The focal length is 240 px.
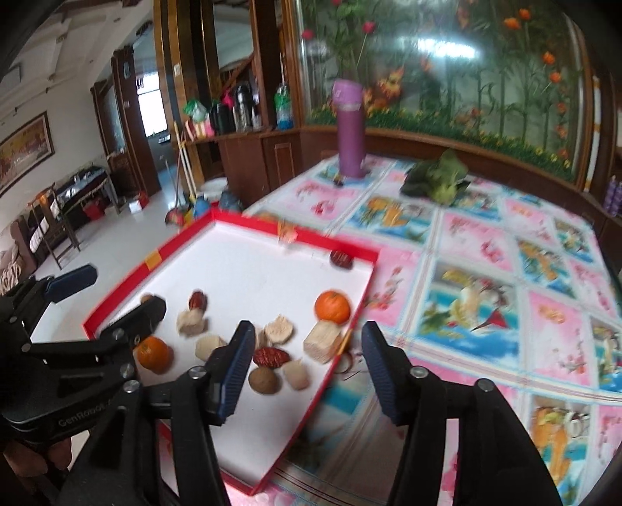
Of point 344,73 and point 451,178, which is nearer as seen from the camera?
point 451,178

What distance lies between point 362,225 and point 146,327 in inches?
12.24

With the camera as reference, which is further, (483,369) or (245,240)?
(245,240)

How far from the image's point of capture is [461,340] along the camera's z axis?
187 millimetres

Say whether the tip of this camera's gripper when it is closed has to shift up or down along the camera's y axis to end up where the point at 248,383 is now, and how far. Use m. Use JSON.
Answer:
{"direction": "down", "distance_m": 0.059}

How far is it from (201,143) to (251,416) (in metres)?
2.121

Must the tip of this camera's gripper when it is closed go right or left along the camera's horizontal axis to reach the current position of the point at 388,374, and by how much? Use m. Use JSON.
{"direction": "right", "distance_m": 0.029}

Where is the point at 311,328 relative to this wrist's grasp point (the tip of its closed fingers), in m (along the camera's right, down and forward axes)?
(0.002, 0.024, 0.085)

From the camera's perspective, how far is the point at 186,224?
195.6 cm

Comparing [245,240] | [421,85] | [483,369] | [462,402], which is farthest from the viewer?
[421,85]

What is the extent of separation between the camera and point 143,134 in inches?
96.74

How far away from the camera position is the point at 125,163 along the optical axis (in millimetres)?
2705

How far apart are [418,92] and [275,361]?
1365 millimetres

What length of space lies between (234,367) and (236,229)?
0.929ft

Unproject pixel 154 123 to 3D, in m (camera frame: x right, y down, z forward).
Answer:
(-3.232, -2.923, 3.627)

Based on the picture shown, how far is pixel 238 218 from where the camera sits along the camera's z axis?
1.095ft

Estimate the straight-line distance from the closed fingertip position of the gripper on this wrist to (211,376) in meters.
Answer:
0.065

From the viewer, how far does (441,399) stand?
0.198ft

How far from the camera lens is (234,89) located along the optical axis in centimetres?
138.5

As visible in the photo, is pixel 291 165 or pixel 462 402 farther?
pixel 291 165

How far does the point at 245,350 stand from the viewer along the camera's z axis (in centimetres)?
10.1

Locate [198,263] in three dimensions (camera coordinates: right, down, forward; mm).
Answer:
(-144, 1, 290)

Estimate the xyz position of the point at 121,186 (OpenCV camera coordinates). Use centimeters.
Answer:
(-328.8, -134.5, 310.4)

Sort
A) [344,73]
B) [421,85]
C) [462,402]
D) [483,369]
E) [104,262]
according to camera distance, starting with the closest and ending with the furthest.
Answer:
[462,402] < [483,369] < [421,85] < [344,73] < [104,262]

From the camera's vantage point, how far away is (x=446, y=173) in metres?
0.349

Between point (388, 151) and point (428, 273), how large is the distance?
111.7cm

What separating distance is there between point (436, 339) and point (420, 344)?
1.8 centimetres
